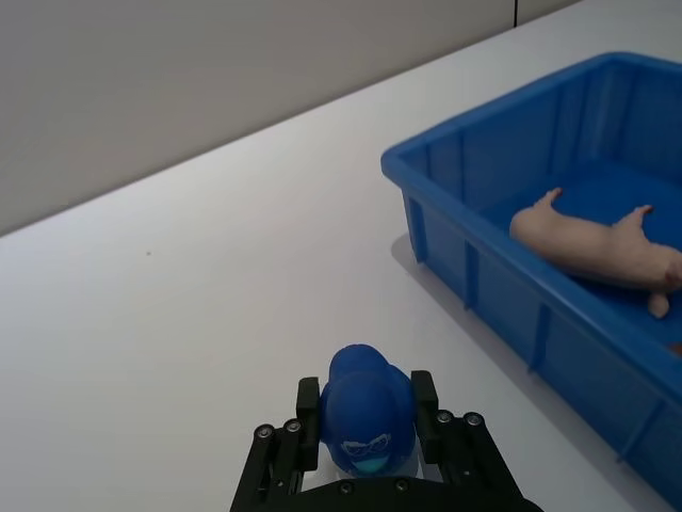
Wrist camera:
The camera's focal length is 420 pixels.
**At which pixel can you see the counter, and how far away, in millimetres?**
(192,299), 274mm

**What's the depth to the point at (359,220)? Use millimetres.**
about 303mm

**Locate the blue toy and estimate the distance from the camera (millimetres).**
(367,415), 146mm

